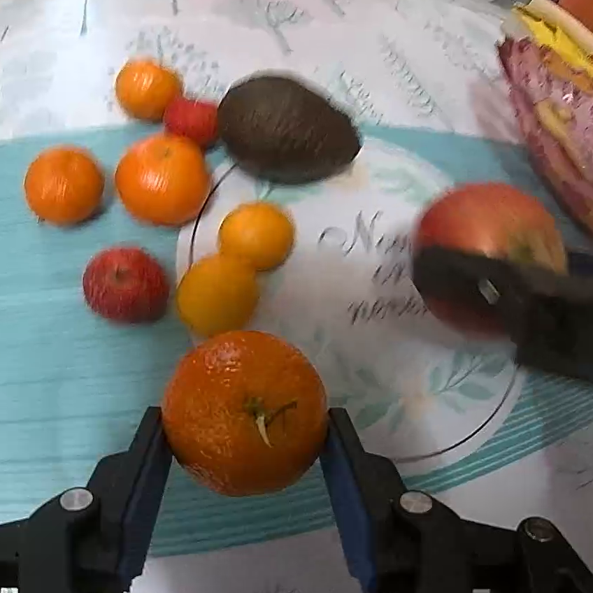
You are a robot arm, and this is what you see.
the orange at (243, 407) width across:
4.1 cm
